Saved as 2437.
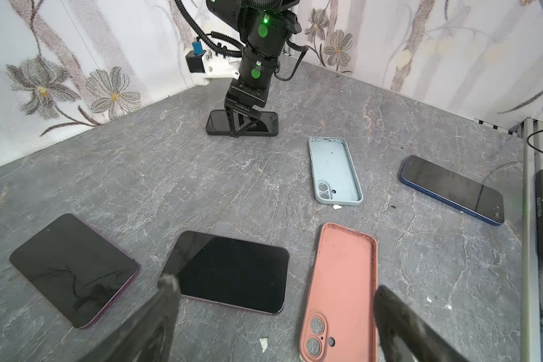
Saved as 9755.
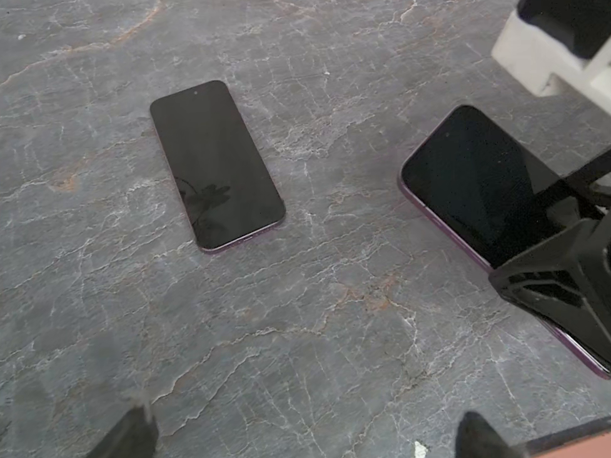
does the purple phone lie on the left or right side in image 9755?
right

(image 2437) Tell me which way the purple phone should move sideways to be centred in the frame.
right

